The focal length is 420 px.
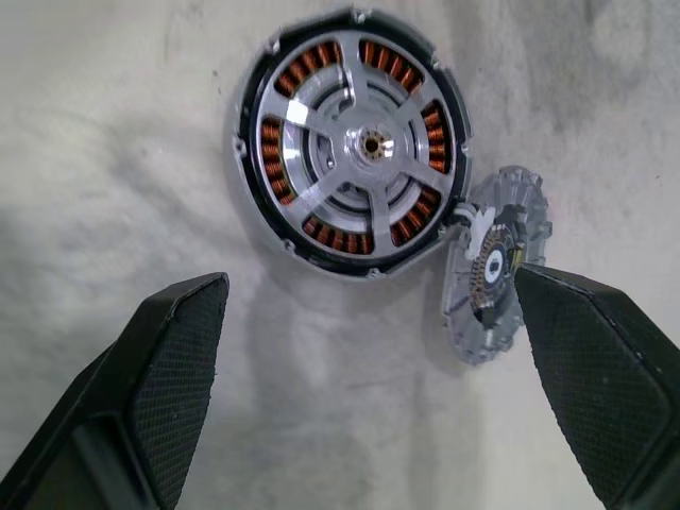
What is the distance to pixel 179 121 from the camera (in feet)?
0.470

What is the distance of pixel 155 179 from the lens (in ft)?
0.466

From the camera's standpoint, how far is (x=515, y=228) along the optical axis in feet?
0.625

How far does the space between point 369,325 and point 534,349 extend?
0.299 ft

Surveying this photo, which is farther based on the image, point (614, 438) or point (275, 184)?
point (275, 184)

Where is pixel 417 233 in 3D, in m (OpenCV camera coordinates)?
(0.032, -0.008, 0.161)

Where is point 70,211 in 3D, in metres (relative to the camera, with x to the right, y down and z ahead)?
(-0.085, -0.013, 0.133)

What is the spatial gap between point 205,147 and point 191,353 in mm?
90

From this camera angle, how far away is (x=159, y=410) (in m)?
0.067

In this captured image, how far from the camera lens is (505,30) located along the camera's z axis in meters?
0.200

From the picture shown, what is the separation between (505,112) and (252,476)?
7.79 inches

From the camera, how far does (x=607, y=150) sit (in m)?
0.237

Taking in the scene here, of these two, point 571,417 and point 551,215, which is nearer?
point 571,417

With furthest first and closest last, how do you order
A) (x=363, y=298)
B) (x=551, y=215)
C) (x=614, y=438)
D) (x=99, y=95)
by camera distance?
(x=551, y=215), (x=363, y=298), (x=99, y=95), (x=614, y=438)

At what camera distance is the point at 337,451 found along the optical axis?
0.176 metres

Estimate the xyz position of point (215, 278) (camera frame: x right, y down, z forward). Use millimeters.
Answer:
(-27, 6, 96)

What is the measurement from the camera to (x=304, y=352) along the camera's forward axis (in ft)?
0.555

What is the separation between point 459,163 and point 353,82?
0.171 feet

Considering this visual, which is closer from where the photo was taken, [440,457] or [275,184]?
[275,184]

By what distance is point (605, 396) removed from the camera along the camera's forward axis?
0.230 feet

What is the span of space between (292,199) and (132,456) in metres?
0.099

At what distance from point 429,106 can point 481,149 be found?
0.050 m

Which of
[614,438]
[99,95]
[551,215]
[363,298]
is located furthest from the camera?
[551,215]
